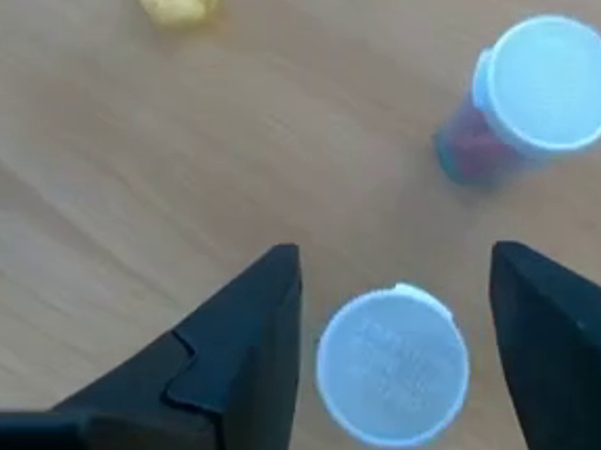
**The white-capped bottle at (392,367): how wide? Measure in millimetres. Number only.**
27

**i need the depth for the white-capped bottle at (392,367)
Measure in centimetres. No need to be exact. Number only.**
12

